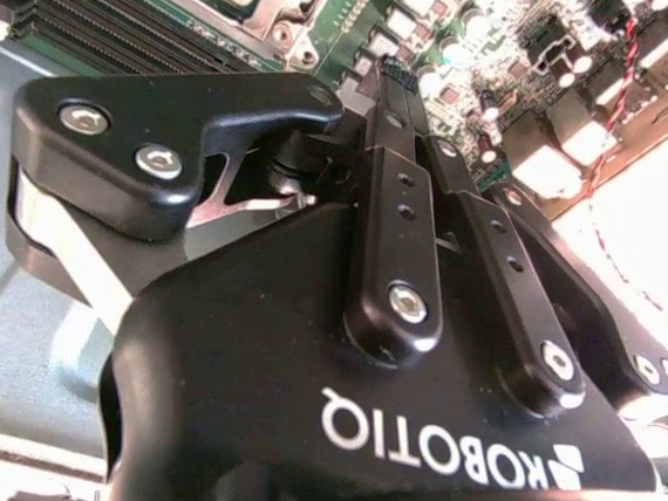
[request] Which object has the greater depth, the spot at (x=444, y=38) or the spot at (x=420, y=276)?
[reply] The spot at (x=444, y=38)
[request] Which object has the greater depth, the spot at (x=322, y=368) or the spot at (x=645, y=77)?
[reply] The spot at (x=645, y=77)
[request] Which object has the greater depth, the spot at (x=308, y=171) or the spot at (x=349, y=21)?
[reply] The spot at (x=349, y=21)
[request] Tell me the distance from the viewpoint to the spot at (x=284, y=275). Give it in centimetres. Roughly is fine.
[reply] 8 centimetres
